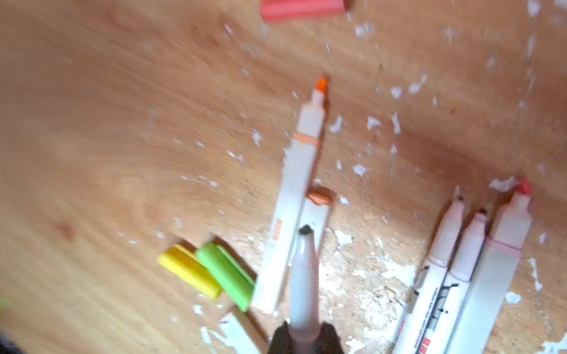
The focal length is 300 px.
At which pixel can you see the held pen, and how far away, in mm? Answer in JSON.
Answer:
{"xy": [303, 277], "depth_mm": 81}

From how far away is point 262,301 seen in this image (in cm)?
16.7

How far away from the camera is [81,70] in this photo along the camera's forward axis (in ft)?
0.670

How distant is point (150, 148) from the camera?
193 millimetres

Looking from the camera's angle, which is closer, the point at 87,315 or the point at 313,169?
the point at 313,169

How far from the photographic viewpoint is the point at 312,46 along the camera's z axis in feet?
0.492

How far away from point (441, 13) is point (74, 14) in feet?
0.719

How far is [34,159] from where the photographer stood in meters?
0.230

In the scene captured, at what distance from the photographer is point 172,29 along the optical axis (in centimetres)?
17.7

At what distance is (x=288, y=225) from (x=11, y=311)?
258 millimetres

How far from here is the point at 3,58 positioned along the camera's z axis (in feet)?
0.747

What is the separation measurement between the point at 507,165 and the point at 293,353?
0.118m

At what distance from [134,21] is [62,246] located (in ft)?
0.523

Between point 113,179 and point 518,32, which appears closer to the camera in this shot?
point 518,32

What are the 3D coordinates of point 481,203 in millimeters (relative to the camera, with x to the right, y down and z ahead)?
(92, 12, 132)

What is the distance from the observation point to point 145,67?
18.7cm

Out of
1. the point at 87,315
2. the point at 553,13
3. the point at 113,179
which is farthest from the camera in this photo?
the point at 87,315

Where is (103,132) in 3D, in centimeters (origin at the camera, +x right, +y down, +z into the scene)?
(-11.7, -2.7, 20.5)
